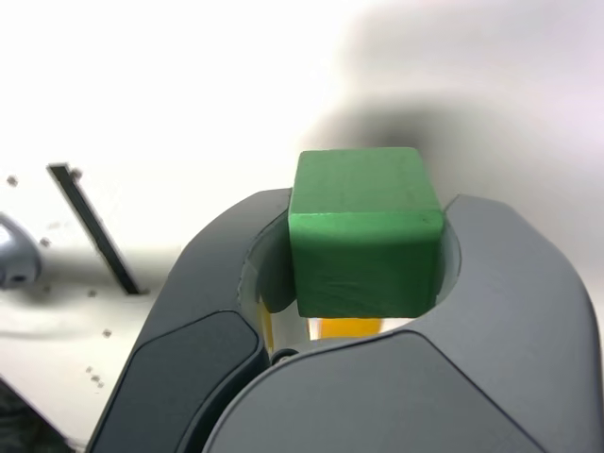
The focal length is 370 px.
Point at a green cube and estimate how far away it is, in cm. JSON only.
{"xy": [365, 219], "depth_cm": 9.2}
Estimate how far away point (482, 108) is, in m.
0.224
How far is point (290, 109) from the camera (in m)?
0.241
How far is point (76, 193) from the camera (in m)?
0.307
